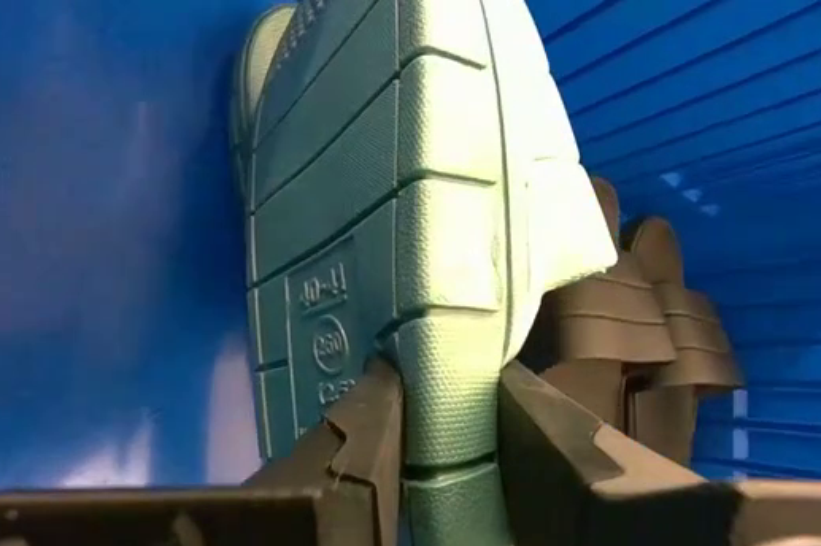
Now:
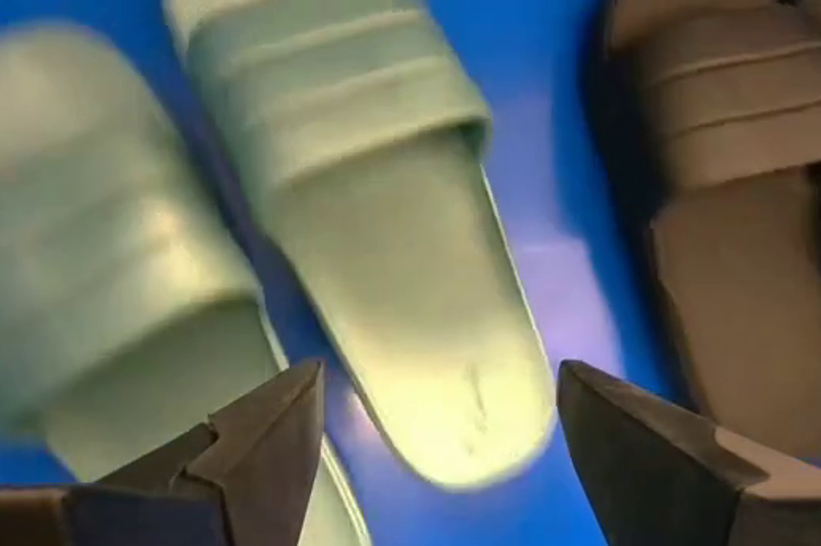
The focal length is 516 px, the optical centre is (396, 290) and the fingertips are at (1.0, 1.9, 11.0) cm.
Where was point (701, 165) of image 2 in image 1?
[589, 341]
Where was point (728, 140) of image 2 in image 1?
[602, 330]
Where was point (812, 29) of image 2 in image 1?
[644, 276]
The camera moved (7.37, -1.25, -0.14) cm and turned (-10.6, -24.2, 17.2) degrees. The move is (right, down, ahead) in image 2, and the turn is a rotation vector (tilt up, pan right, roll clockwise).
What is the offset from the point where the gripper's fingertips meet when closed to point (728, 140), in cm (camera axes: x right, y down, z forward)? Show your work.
Match in image 1: (602, 330)
Lens distortion: small
Without the rotation = (602, 330) rotated by (10.6, 24.2, -17.2) degrees = (921, 105)
Disparity in x = 921 - 728 = 193 px
Pixels from centre = 921 - 396 = 525 px
Depth = (focal length * move right - pixels from centre * move ahead) / disparity = (516 * 7.37 - 525 * (-0.14)) / 193 = (3802.92 - (-73.5)) / 193 = 3876.42 / 193 = 20.1 cm
Right of the camera ≈ 13.1 cm
Down from the camera ≈ -5.9 cm
Offset = (right, down, depth) - fingertips = (13.1, -5.9, 20.1) - (1.0, 1.9, 11.0) = (12.1, -7.8, 9.1) cm
Between the fingers? no
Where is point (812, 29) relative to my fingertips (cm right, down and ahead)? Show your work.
Match in image 1: (644, 276)
Lens distortion: small
Without the rotation = (644, 276) rotated by (10.6, 24.2, -17.2) degrees = (984, 3)
Disparity in x = 984 - 812 = 172 px
Pixels from centre = 984 - 396 = 588 px
Depth = (focal length * move right - pixels from centre * move ahead) / disparity = (516 * 7.37 - 588 * (-0.14)) / 172 = (3802.92 - (-82.32)) / 172 = 3885.24 / 172 = 22.6 cm
Right of the camera ≈ 18.5 cm
Down from the camera ≈ -11.6 cm
Offset = (right, down, depth) - fingertips = (18.5, -11.6, 22.6) - (1.0, 1.9, 11.0) = (17.5, -13.5, 11.6) cm
Between the fingers? no
